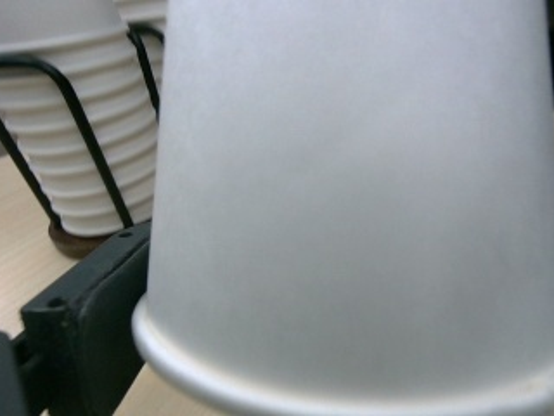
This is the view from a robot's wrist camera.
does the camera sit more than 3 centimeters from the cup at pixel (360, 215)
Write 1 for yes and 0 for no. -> 1
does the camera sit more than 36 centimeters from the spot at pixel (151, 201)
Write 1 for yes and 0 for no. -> 0
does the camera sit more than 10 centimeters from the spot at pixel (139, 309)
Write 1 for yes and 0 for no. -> 0
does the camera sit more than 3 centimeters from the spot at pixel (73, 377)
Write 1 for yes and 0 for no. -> 1
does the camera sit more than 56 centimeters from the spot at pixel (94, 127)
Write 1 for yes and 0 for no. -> 0
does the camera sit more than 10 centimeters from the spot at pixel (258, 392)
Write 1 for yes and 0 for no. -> 0
